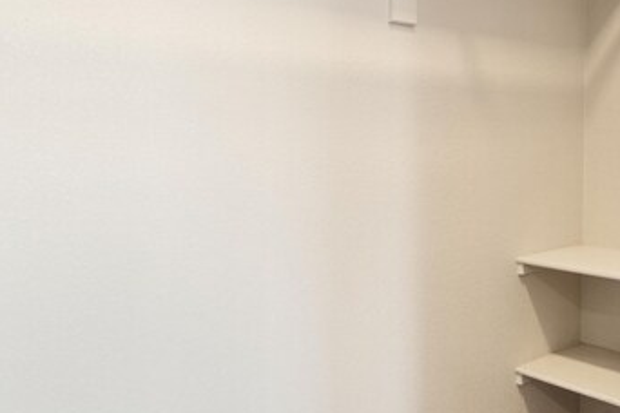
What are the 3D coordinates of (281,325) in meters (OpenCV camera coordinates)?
(-0.07, 0.31, 1.59)

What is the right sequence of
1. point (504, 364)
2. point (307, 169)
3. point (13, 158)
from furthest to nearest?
point (504, 364) > point (307, 169) > point (13, 158)

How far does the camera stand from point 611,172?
90.6 inches

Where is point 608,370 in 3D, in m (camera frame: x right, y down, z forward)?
(1.10, 0.59, 2.16)

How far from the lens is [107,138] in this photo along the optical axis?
1.28m

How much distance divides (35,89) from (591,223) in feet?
7.05

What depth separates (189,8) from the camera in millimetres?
1351

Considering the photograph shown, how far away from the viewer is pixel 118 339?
1346 millimetres

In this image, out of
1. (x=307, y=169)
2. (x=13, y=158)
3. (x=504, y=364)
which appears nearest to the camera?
(x=13, y=158)

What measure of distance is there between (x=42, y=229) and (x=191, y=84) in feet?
1.50

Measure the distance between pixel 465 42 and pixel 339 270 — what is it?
902 mm

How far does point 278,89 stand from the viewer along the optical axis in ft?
4.96

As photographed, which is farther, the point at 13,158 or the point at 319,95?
the point at 319,95

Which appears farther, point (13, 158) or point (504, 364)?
point (504, 364)

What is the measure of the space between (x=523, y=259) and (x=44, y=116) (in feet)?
5.52

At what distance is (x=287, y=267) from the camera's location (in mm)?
1582

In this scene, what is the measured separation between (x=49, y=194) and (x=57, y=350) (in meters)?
0.33

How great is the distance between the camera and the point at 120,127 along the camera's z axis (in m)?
1.29

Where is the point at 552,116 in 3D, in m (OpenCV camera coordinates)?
(0.97, -0.36, 2.24)

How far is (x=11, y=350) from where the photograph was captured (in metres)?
1.23

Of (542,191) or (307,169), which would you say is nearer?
(307,169)

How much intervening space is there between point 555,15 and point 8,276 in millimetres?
2089

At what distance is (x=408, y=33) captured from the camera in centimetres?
176
